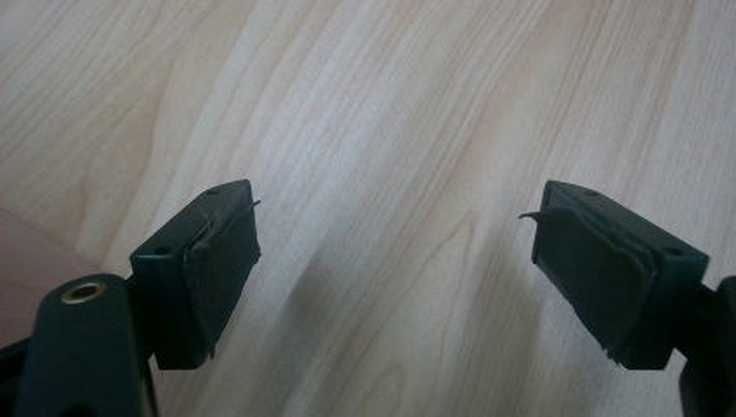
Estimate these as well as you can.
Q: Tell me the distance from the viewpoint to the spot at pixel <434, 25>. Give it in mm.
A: About 147 mm.
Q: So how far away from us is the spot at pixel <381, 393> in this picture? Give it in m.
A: About 0.105 m.
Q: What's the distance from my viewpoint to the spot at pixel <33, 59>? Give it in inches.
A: About 6.5 in.
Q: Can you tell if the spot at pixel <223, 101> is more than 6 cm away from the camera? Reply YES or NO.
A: YES.
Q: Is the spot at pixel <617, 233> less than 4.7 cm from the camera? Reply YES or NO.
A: NO.
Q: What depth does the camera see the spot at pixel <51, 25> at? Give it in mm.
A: About 172 mm.
